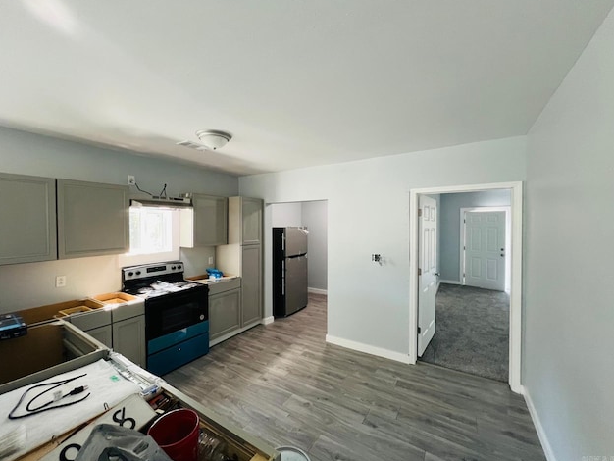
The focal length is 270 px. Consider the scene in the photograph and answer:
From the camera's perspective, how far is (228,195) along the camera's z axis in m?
4.34

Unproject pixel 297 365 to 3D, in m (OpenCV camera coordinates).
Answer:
(-0.11, 1.55, 3.08)

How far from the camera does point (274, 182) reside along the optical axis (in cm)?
413

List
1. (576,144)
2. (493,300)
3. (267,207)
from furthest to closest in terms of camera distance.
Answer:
(493,300)
(267,207)
(576,144)

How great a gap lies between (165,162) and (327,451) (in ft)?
11.6

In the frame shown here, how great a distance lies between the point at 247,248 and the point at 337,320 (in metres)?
1.66

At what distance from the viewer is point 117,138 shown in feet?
8.39

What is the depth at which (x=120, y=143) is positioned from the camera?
2722 millimetres

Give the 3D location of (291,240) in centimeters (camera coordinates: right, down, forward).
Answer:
(-27, 18, 481)

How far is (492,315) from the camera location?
4.70 m

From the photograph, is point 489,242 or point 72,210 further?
point 489,242

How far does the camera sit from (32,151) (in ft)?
7.98

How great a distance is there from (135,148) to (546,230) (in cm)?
381

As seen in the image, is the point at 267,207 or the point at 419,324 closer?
the point at 419,324

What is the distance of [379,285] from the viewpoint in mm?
3277

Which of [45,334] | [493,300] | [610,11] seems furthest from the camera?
[493,300]

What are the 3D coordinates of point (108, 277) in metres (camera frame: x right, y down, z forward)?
(-2.19, 0.51, 2.95)

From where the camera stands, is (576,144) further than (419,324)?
No

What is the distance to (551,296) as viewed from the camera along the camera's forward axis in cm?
177

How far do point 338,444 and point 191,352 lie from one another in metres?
1.98

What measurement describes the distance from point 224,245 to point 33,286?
80.4 inches

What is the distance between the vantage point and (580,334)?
1335mm

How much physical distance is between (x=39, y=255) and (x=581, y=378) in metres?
3.74
